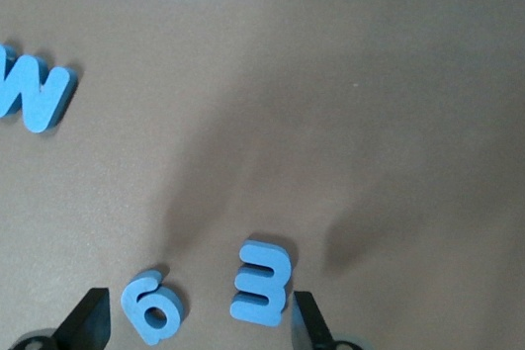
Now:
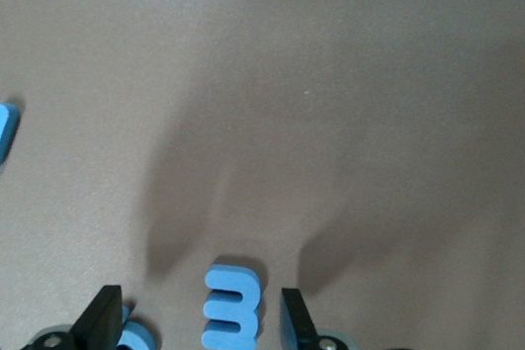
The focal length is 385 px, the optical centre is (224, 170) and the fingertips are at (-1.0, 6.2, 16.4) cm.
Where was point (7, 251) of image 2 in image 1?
[52, 209]
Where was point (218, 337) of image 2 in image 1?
[246, 308]
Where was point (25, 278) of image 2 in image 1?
[66, 236]
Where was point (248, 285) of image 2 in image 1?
[280, 261]
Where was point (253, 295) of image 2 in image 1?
[284, 271]
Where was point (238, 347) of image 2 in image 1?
[264, 319]
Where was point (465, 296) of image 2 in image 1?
[483, 287]
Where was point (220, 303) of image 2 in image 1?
[251, 276]
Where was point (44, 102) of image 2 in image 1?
[102, 70]
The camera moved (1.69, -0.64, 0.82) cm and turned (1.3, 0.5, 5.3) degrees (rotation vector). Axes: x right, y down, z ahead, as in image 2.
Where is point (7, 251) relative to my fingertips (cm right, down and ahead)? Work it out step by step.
In image 1: (52, 209)
Lens distortion: small
Without the rotation = (52, 209) rotated by (-1.3, -0.5, -5.3) degrees = (52, 234)
Shift in x = 52 - 7 = 45 px
Pixels from centre = 52 - 224 = -172 px
Depth = (focal length * move right - pixels from centre * move ahead) / shift = (385 * 1.69 - (-172) * 0.82) / 45 = (650.65 - (-141.04)) / 45 = 791.69 / 45 = 17.6 cm
Right of the camera = (x - centre x) * depth / focal length = (7 - 224) * 17.6 / 385 = -9.9 cm
Down from the camera = (y - centre y) * depth / focal length = (251 - 170) * 17.6 / 385 = 3.7 cm
From the fingertips = (right, down, depth) - fingertips = (-9.9, 3.7, 17.6) - (-1.0, 6.2, 16.4) = (-8.9, -2.5, 1.2) cm
Would closing now pinch that exact spot? no
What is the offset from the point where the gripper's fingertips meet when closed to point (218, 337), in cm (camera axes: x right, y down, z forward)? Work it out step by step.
In image 1: (246, 308)
Lens distortion: small
Without the rotation = (246, 308) rotated by (-1.3, -0.5, -5.3) degrees = (256, 315)
Shift in x = 256 - 218 = 38 px
Pixels from centre = 256 - 224 = 32 px
Depth = (focal length * move right - pixels from centre * move ahead) / shift = (385 * 1.69 - 32 * 0.82) / 38 = (650.65 - 26.24) / 38 = 624.41 / 38 = 16.4 cm
Right of the camera = (x - centre x) * depth / focal length = (218 - 224) * 16.4 / 385 = -0.3 cm
Down from the camera = (y - centre y) * depth / focal length = (337 - 170) * 16.4 / 385 = 7.1 cm
From the fingertips = (right, down, depth) - fingertips = (-0.3, 7.1, 16.4) - (-1.0, 6.2, 16.4) = (0.7, 0.9, 0.0) cm
Would closing now pinch that exact spot? yes
